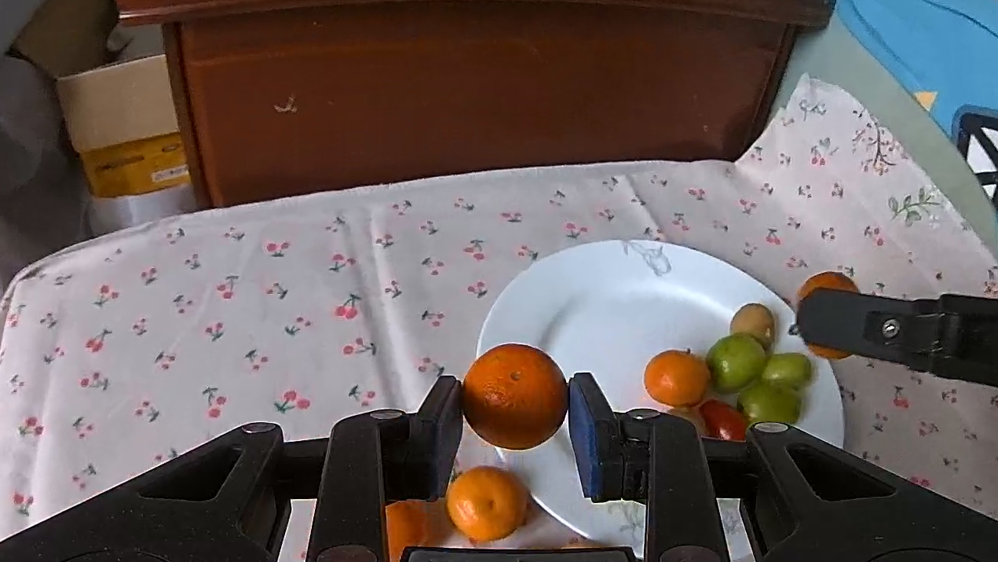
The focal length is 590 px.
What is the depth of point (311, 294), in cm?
31.7
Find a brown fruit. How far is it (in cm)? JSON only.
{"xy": [752, 318], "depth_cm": 30.7}
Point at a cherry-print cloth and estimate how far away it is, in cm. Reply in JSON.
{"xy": [244, 301], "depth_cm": 30.5}
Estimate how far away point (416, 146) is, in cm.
38.2
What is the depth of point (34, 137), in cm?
36.4
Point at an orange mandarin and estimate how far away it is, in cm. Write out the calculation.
Pixel: (514, 384)
Edges: (515, 343), (515, 449)
Apparent span = 449 - 343 = 106 px
True span ≈ 2.8 cm
Distance = focal length · true span / apparent span = 590 · 2.8 / 106 = 15.6 cm
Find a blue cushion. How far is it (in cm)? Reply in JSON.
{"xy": [991, 82], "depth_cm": 26.7}
